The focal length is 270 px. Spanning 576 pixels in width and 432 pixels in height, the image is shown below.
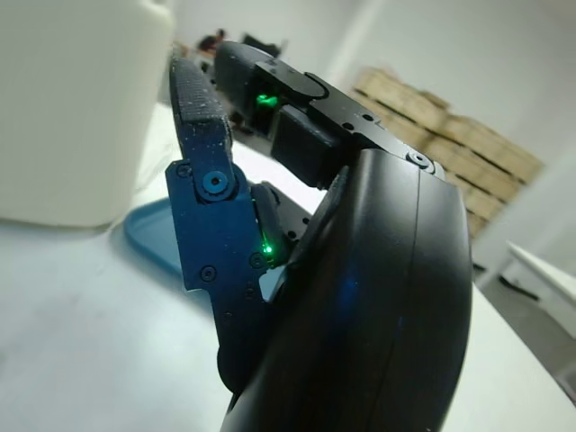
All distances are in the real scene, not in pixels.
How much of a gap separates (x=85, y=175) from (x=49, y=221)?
0.148 ft

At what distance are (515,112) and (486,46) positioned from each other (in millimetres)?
710

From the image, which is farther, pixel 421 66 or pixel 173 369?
pixel 421 66

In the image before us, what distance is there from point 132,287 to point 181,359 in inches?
2.51

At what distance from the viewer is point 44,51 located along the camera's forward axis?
0.139 meters

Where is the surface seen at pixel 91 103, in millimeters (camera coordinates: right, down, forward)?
(-114, -66, 163)

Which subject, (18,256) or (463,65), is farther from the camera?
(463,65)

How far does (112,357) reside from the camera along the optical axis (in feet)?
0.509

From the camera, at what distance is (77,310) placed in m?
0.166

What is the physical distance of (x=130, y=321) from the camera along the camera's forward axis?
177mm

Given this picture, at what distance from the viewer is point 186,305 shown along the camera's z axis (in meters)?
0.205

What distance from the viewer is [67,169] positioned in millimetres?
180

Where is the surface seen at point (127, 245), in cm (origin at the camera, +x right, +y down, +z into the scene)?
(-12.5, 2.8, 22.4)

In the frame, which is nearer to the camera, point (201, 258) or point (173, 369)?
point (201, 258)

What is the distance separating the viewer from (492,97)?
2.673m

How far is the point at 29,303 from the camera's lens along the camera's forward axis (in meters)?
0.155

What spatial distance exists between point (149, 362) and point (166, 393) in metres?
0.021

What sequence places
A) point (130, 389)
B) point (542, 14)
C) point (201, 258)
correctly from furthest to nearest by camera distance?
point (542, 14) > point (130, 389) > point (201, 258)

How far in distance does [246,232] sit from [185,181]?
0.069ft

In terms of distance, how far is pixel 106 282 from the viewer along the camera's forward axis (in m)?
0.191

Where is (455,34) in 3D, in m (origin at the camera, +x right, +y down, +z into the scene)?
(1.714, -1.710, 2.574)

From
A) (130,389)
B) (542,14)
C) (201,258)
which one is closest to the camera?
(201,258)

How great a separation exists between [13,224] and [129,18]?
0.162m
